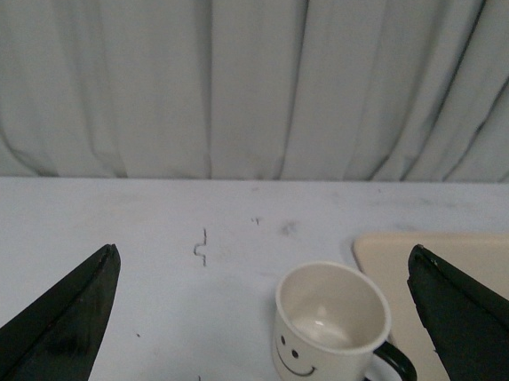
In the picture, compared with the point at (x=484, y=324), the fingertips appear higher.
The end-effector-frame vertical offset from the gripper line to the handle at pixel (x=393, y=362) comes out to 8 inches down.
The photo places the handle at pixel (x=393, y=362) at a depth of 11 inches.
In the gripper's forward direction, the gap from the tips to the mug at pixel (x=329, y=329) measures 6 inches.
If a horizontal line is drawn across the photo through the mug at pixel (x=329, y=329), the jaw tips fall above it.
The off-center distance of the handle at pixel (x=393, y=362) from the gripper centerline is 5 inches to the right.
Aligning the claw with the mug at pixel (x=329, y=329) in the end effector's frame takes 4 inches to the right and 10 inches down.
